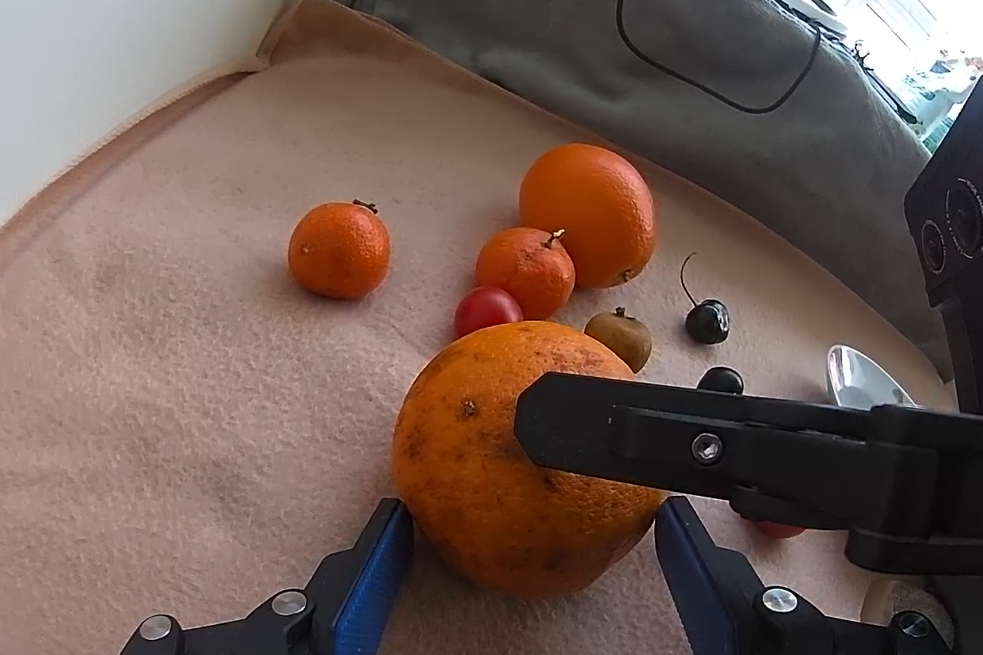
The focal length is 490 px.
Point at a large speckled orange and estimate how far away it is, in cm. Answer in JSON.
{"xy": [520, 527], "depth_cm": 9.9}
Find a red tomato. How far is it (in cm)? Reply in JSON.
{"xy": [485, 306], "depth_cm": 17.2}
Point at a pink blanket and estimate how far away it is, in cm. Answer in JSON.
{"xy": [141, 423], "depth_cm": 10.4}
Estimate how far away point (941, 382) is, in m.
0.488
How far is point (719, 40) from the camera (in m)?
0.277
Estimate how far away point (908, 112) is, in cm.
31.9
